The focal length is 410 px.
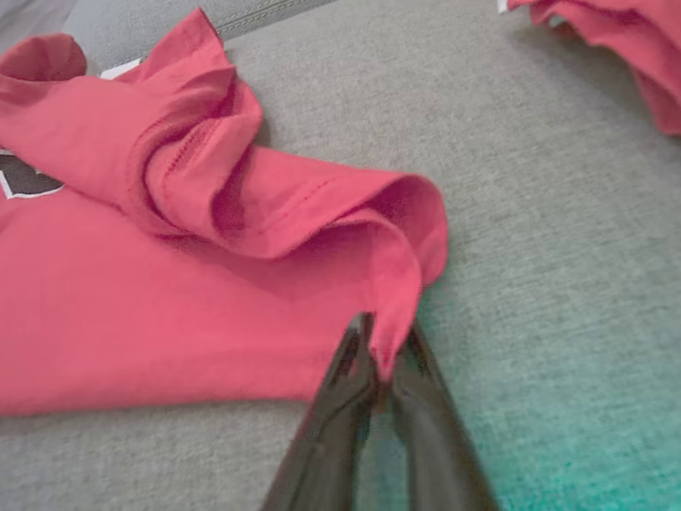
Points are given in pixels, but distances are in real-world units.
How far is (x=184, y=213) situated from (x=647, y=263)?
0.379 feet

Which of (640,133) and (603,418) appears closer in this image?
(603,418)

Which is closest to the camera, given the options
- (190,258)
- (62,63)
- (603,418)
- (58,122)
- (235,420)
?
(603,418)

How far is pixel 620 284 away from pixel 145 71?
258 millimetres

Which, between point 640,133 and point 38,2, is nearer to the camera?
point 640,133

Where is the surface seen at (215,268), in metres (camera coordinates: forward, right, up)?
(0.121, -0.035, -0.004)

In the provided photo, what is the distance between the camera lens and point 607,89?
0.418 ft

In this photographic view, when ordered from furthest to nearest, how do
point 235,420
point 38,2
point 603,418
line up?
point 38,2
point 235,420
point 603,418

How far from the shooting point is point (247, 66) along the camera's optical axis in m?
0.217

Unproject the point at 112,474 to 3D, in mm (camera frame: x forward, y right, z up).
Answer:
(98, -55, -53)

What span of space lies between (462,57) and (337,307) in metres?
0.116

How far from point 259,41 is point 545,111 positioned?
169mm

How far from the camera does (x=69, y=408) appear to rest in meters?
0.111

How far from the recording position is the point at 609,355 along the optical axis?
8.1 centimetres

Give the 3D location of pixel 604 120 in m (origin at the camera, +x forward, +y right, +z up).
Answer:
(0.120, 0.079, 0.040)

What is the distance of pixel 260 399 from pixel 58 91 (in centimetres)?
22.6

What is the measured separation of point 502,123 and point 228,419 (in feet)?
0.387

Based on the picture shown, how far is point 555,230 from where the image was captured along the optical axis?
10.2cm

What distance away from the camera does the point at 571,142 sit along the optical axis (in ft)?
0.388

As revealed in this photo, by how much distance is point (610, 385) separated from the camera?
0.078m

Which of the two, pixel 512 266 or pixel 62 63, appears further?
pixel 62 63

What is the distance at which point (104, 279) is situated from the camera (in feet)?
0.433

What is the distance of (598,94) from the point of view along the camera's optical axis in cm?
12.7
